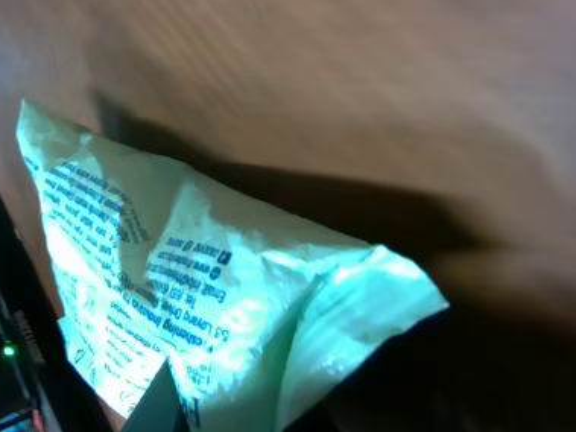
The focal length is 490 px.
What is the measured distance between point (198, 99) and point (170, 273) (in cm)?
3.8

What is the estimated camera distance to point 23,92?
0.715 ft

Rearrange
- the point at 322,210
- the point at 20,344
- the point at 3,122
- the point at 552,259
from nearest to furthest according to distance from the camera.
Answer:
the point at 552,259 < the point at 322,210 < the point at 3,122 < the point at 20,344

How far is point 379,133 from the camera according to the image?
6.8 cm

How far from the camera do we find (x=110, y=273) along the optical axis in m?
0.093

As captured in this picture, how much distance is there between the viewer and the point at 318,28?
0.069m

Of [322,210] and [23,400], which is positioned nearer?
[322,210]

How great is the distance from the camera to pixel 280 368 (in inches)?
2.73

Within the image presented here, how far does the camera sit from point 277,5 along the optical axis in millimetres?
74

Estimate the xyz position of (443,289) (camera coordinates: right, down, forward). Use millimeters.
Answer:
(21, 10, 69)

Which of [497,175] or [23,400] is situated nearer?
[497,175]

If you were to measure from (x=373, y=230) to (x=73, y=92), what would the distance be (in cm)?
12.9

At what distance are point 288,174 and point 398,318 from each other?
0.107 ft

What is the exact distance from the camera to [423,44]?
0.192ft

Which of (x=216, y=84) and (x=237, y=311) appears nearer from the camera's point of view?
(x=237, y=311)

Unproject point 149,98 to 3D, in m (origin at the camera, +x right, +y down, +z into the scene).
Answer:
(-0.034, -0.029, 0.117)

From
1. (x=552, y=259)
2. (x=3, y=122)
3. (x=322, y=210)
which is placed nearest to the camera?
(x=552, y=259)

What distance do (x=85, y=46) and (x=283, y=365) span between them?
11.5 cm

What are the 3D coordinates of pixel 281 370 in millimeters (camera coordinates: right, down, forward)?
(-1, 21, 70)

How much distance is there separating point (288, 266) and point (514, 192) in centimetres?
2.9

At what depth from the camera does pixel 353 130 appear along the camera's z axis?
71 millimetres

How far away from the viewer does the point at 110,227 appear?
9.5cm

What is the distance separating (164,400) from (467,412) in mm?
43
